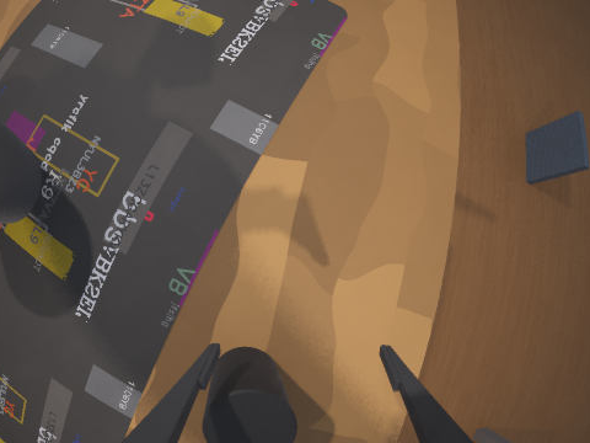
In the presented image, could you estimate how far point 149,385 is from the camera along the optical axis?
0.166 m

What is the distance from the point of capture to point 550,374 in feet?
4.034

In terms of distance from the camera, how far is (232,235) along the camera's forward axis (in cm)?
18.6

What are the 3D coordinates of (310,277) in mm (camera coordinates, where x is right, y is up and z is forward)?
(10, -35, 191)

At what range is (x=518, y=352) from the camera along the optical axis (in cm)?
118.9

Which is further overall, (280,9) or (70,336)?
(280,9)

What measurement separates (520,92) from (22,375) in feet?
6.993

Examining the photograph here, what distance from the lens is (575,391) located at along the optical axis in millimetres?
1278

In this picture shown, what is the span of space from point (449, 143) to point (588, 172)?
2.289 meters

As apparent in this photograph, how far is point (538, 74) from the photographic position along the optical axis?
1445mm

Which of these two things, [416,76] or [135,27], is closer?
[135,27]

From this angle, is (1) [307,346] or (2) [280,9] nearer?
(1) [307,346]

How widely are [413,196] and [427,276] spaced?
0.058m

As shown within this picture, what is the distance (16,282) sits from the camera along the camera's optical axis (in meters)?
0.154

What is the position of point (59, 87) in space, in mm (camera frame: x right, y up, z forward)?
(-178, 100, 172)

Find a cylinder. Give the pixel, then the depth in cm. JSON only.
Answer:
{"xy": [247, 400], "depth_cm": 11.5}

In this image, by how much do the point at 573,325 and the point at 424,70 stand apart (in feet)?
6.837

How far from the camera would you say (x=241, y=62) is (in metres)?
0.198
